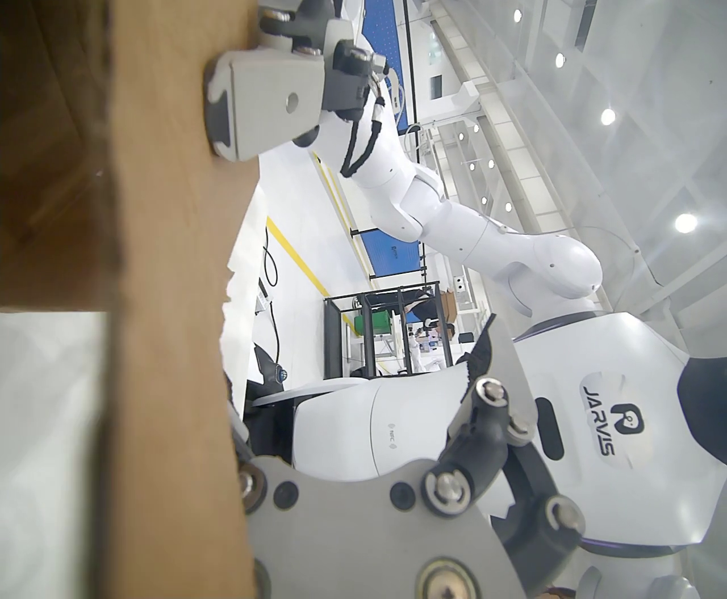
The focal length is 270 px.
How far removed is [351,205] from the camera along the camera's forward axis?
3.666m

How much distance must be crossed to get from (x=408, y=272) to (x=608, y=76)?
3449mm

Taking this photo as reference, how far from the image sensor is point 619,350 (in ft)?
1.006

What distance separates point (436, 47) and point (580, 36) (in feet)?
8.307

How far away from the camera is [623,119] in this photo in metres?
2.947

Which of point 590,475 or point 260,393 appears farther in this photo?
point 260,393

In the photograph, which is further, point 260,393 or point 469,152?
point 469,152

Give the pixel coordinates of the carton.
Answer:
[169,282]

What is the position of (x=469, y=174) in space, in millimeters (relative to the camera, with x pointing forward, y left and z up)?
(5117, -2334, 2487)

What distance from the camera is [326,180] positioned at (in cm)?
334.3

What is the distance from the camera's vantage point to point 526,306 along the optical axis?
46.6 centimetres

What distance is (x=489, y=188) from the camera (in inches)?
198.76

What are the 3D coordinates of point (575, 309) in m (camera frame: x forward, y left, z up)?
(0.397, -0.344, -0.009)

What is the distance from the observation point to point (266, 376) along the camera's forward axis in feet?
2.869

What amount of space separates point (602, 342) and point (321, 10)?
0.426 meters

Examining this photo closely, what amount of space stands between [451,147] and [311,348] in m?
5.062

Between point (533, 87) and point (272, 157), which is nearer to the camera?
point (272, 157)

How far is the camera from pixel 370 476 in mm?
436
